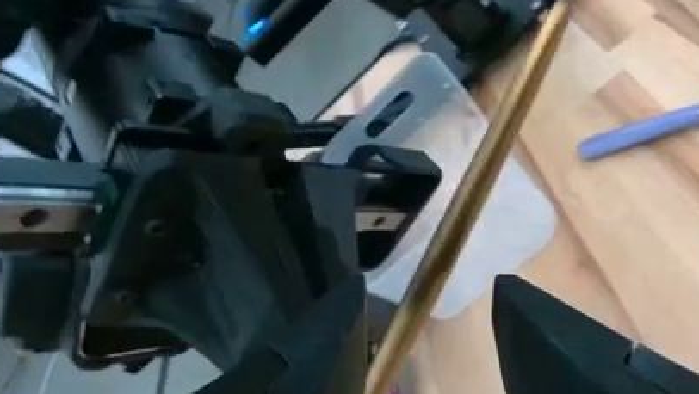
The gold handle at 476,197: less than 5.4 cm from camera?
no
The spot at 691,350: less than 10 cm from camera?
no
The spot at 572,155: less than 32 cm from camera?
no
